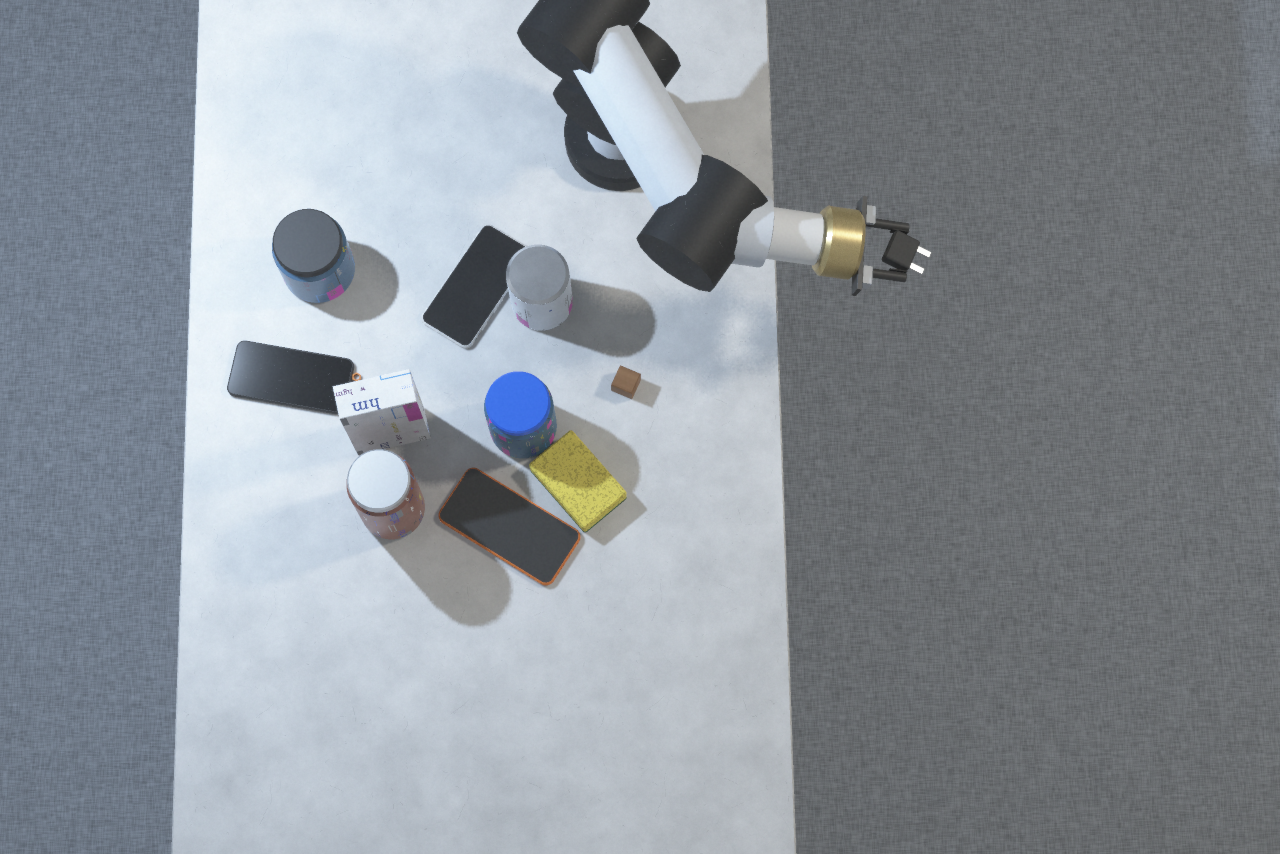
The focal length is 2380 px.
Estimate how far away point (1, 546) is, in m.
3.505
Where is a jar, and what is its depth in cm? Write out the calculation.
Location: (520, 414)
Edges: (487, 421), (553, 408)
Size in the image = √((553 − 487)² + (421 − 408)²) = 67 px
Physical size ≈ 7.7 cm
Distance from the camera = focal length × physical size ÷ size in the image = 2380 × 7.7 ÷ 67 = 273.5 cm
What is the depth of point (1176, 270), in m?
3.595
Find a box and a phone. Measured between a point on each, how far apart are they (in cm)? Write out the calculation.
Box: pixel (382, 411), depth ≈ 267.6 cm
Phone: pixel (473, 288), depth ≈ 286.8 cm
Offset in the image plane ≈ 17.4 cm
Depth offset = 286.8 − 267.6 = 19.2 cm
Distance = √(offset in the image plane² + depth offset²) = √(17.4² + 19.2²) = 25.9 cm
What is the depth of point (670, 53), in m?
2.718
